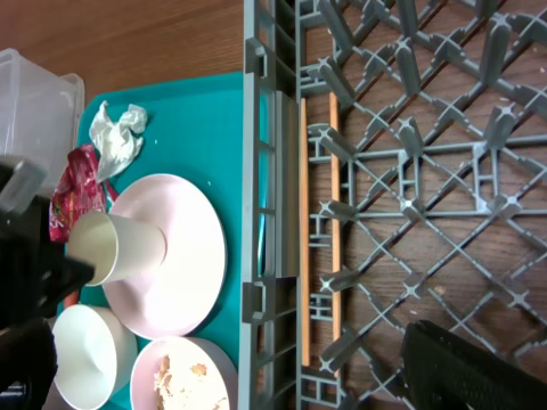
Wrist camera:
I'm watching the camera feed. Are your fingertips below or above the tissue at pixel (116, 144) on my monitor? below
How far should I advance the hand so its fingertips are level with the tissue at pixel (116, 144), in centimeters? 37.5 cm
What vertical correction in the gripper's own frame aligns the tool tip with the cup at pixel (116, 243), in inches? 4.6 in down
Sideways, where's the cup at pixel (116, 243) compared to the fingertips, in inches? 4.5 in left
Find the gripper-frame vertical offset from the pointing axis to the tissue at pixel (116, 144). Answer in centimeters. 5.2 cm down
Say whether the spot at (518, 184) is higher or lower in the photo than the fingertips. higher
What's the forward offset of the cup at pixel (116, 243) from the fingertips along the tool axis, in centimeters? 24.4 cm
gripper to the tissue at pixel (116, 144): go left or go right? left
